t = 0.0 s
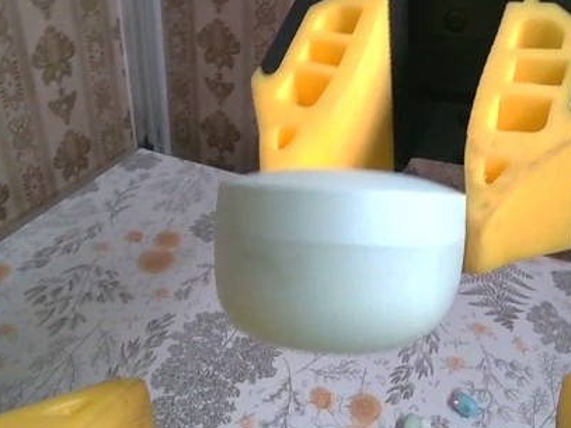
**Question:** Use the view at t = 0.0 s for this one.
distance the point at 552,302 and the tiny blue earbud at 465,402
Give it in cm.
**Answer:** About 19.9 centimetres.

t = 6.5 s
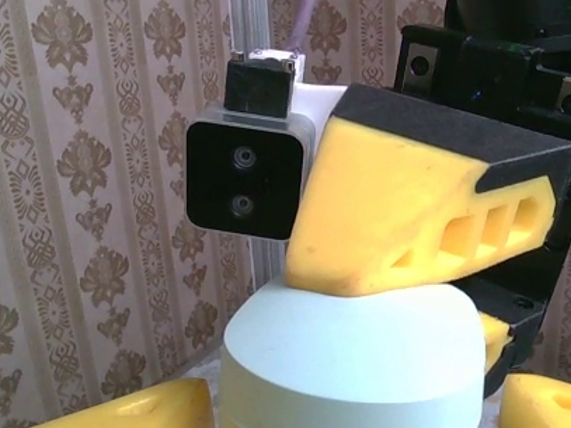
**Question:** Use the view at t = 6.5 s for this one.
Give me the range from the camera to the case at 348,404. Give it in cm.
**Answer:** About 6.4 centimetres.

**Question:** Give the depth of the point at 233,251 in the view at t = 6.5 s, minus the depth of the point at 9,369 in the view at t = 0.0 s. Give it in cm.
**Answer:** 36.1 centimetres.

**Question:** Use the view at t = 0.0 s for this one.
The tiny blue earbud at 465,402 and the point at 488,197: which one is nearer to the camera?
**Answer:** The point at 488,197.

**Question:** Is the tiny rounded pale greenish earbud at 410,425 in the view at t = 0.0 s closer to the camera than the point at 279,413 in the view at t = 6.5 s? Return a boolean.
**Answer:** False

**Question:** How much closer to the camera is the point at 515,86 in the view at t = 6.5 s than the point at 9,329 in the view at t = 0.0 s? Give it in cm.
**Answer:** 39.9 centimetres.

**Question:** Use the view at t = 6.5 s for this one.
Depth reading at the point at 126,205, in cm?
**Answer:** About 67.8 centimetres.

